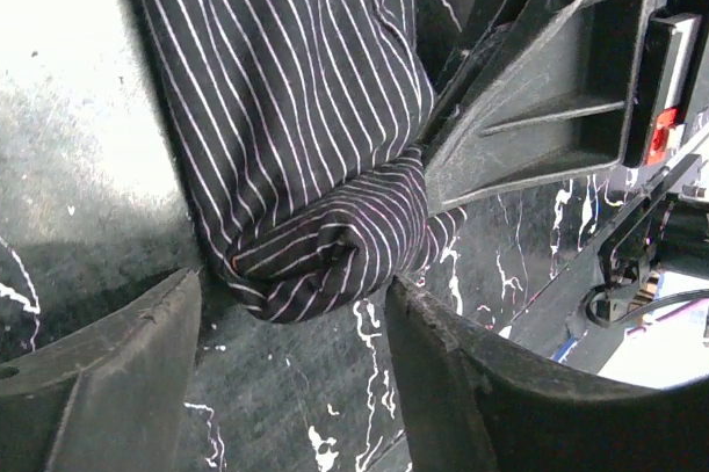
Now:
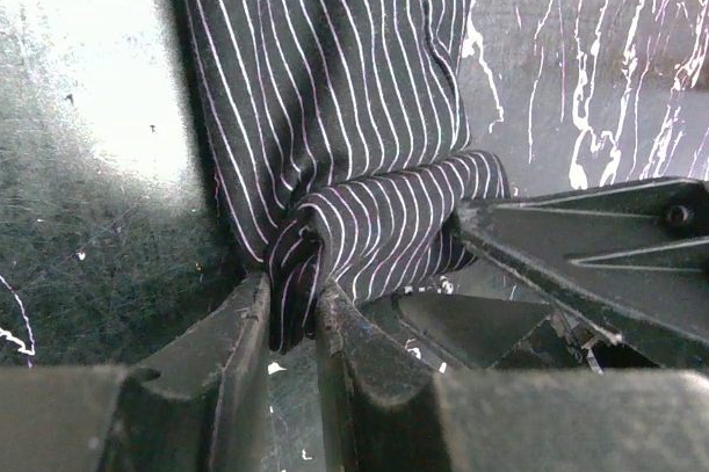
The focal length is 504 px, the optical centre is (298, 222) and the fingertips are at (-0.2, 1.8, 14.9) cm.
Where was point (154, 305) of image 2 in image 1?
[151, 257]
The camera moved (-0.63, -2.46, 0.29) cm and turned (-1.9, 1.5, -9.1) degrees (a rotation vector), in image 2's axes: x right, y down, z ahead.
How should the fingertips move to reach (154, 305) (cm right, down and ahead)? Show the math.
Match in image 1: (151, 257)
Lens distortion: small
Corrected for the turn = (151, 257) rotated by (1.9, -1.5, 9.1) degrees = (134, 216)
Parallax in y = 216 - 305 = -89 px
Pixels from centre = 216 - 222 = -6 px
Depth = (focal length * move down - pixels from centre * move ahead) / parallax = (504 * (-2.46) - (-6) * 0.29) / (-89) = (-1239.84 - (-1.74)) / (-89) = -1238.1 / (-89) = 13.9 cm
Right of the camera = (x - centre x) * depth / focal length = (154 - 298) * 13.9 / 504 = -4.0 cm
Down from the camera = (y - centre y) * depth / focal length = (305 - 222) * 13.9 / 504 = 2.3 cm
Offset = (right, down, depth) - fingertips = (-4.0, 2.3, 13.9) - (-0.2, 1.8, 14.9) = (-3.8, 0.5, -1.0) cm
Would the fingertips close on that exact spot? maybe
